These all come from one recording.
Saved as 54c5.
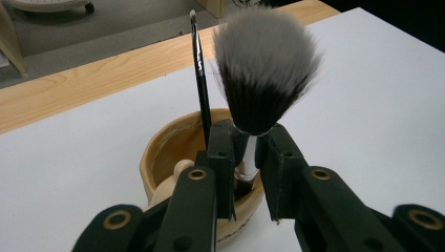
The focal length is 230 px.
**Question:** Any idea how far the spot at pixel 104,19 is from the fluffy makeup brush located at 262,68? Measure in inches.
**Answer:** Looks like 68.8 inches.

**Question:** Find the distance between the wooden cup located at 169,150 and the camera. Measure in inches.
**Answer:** Looks like 5.7 inches.

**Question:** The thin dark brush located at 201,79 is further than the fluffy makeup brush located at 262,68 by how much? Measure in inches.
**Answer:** Looks like 2.9 inches.

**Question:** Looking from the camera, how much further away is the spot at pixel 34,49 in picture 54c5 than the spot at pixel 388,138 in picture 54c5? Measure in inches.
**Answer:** That's about 39.6 inches.

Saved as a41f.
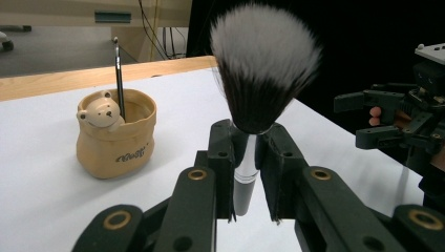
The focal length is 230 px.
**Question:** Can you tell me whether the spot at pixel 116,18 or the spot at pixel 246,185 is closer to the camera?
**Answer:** Pretty sure it's the spot at pixel 246,185.

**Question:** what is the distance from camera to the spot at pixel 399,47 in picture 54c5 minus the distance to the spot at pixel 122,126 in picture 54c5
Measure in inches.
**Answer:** Something like 5.1 inches.

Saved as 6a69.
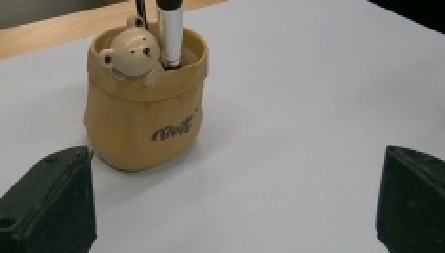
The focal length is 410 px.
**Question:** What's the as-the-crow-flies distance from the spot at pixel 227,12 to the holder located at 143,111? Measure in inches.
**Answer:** I get 11.9 inches.

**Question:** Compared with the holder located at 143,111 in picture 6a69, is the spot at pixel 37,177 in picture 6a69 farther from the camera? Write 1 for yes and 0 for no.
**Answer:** 0

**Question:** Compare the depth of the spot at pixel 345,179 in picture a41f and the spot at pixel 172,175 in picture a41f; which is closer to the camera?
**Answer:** It's the spot at pixel 172,175 in picture a41f.

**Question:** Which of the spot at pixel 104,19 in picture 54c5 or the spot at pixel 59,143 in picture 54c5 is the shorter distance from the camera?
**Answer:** It looks like the spot at pixel 59,143 in picture 54c5 is nearer.

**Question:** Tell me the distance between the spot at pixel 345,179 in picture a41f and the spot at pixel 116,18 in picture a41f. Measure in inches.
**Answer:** roughly 59.5 inches

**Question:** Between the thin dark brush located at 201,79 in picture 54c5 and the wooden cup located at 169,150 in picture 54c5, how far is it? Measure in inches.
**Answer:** Approximately 1.9 inches.

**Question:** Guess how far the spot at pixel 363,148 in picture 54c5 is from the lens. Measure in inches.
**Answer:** Roughly 9.2 inches.

